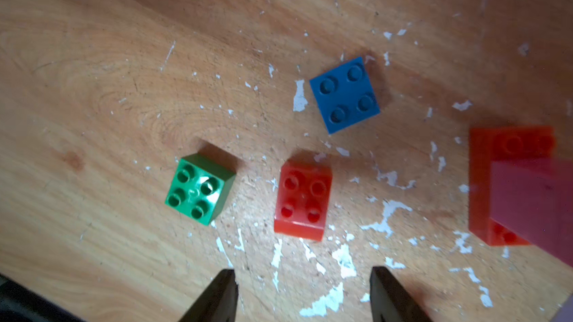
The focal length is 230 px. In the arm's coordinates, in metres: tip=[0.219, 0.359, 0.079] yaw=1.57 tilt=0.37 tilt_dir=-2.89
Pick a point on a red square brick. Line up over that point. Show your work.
Red square brick: at (304, 198)
Spot straight below the gripper: (312, 228)
Error right in the picture ≈ -0.005 m
Error up in the picture ≈ 0.018 m
Picture right, in the arm's axes = (cos(yaw), sin(yaw)) = (cos(1.57), sin(1.57)) = (0.001, 1.000)
Picture up, in the arm's axes = (-sin(yaw), cos(yaw)) = (-1.000, 0.001)
Move = error right * picture right + error up * picture up = -0.005 * (0.001, 1.000) + 0.018 * (-1.000, 0.001) = (-0.018, -0.005) m
New position = tip + move = (0.219, 0.359) + (-0.018, -0.005) = (0.201, 0.354) m
Length of the move = sqrt((-0.018)^2 + (-0.005)^2) = 0.019 m
Already lined up (within 0.02 m)? 0.019 < 0.02, so yes
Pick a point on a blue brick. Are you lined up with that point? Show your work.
Blue brick: at (345, 94)
Spot straight below the gripper: (312, 228)
Error right in the picture ≈ 0.018 m
Error up in the picture ≈ 0.076 m
Picture right, in the arm's axes = (cos(yaw), sin(yaw)) = (cos(1.57), sin(1.57)) = (0.001, 1.000)
Picture up, in the arm's axes = (-sin(yaw), cos(yaw)) = (-1.000, 0.001)
Move = error right * picture right + error up * picture up = 0.018 * (0.001, 1.000) + 0.076 * (-1.000, 0.001) = (-0.076, 0.018) m
New position = tip + move = (0.219, 0.359) + (-0.076, 0.018) = (0.143, 0.377) m
Length of the move = sqrt((-0.076)^2 + 0.018^2) = 0.078 m
Lined up (within 0.02 m)? 0.078 >= 0.02, so no
